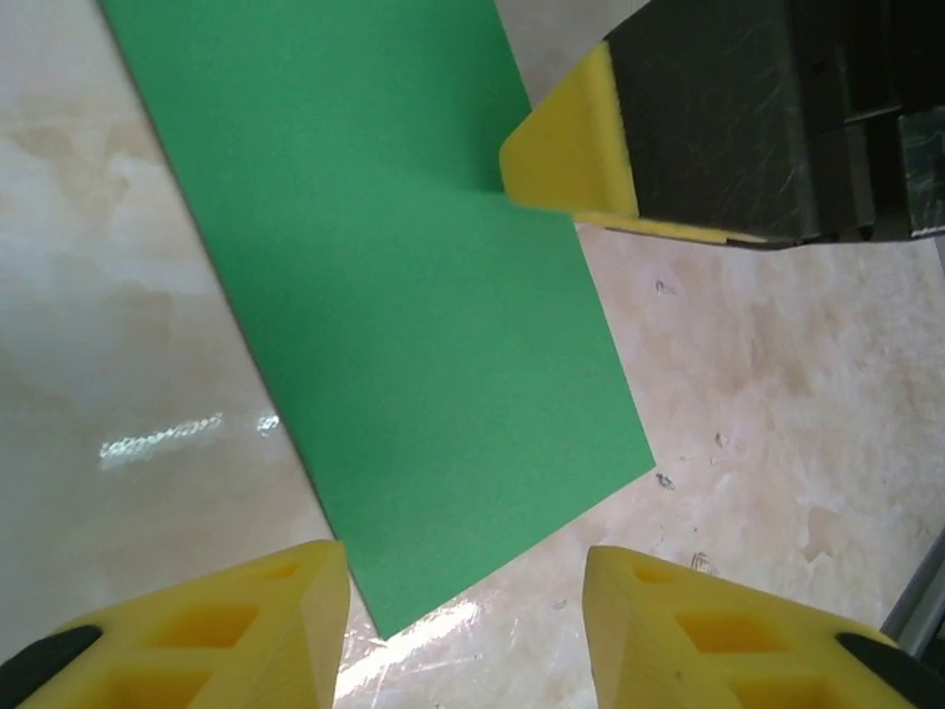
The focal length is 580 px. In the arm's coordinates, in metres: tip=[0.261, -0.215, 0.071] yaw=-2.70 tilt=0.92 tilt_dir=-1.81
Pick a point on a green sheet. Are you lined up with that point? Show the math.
Green sheet: pixel (421, 318)
Spot straight below the gripper: (312, 543)
Error right in the image ≈ 0.026 m
Error up in the image ≈ 0.059 m
Image right, in the arm's axes = (cos(yaw), sin(yaw)) = (cos(-2.70), sin(-2.70)) = (-0.904, -0.427)
Image up, in the arm's axes = (-sin(yaw), cos(yaw)) = (0.427, -0.904)
Move = error right × image right + error up × image up = 0.026 × (-0.904, -0.427) + 0.059 × (0.427, -0.904) = (0.002, -0.064) m
Goal = tip + move = (0.261, -0.215) + (0.002, -0.064) = (0.263, -0.279) m
Distance to move = √(0.002² + (-0.064)²) = 0.064 m
Lined up (within 0.02 m)? 0.064 ≥ 0.02, so no
